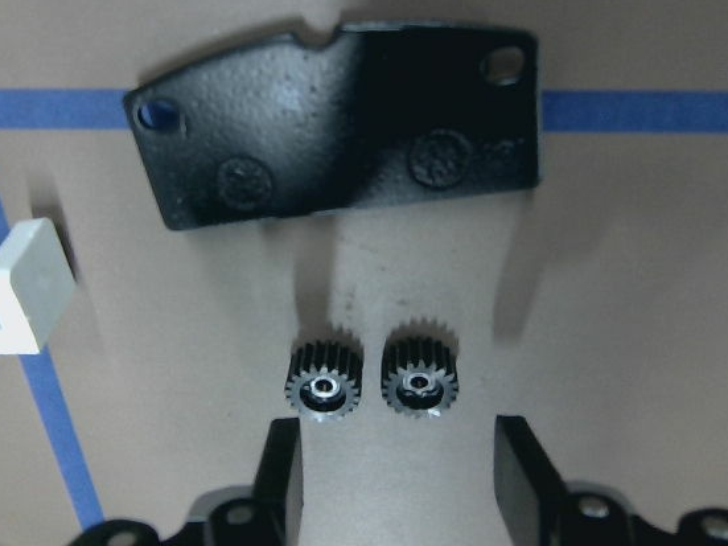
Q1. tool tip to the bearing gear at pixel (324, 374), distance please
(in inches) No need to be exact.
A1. 1 inch

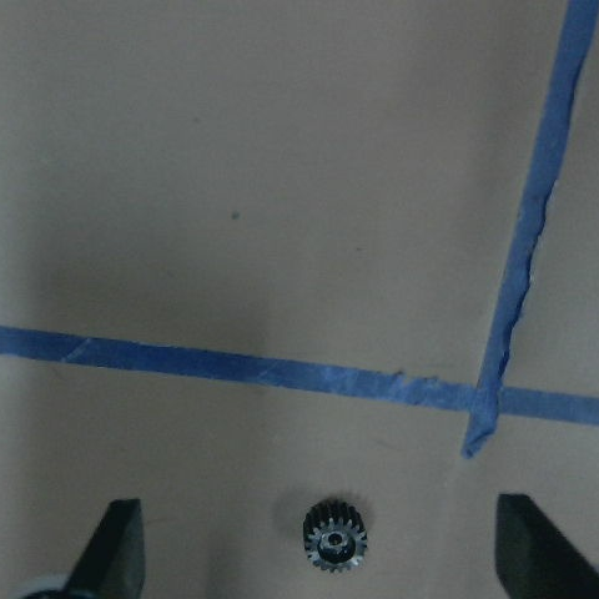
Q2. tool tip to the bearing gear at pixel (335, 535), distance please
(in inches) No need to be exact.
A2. 2 inches

